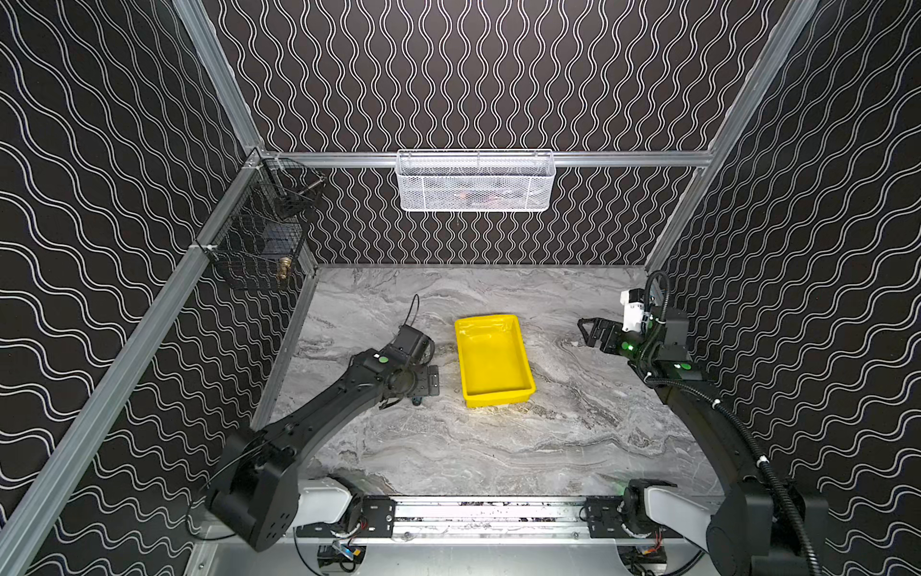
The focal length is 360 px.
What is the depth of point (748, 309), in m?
0.83
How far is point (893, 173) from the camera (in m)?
0.55
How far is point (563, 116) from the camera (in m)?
0.90
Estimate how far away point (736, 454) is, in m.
0.46
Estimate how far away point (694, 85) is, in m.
0.83
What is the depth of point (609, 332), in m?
0.73
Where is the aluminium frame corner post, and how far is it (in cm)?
(769, 51), 76.2 cm
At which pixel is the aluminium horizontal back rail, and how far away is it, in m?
(267, 159), 0.928 m
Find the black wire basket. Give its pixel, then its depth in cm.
(261, 237), 93.5 cm
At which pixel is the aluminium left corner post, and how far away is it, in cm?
(202, 32), 72.2 cm
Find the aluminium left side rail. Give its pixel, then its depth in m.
(175, 312), 0.636 m
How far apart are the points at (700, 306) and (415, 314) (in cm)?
82.9
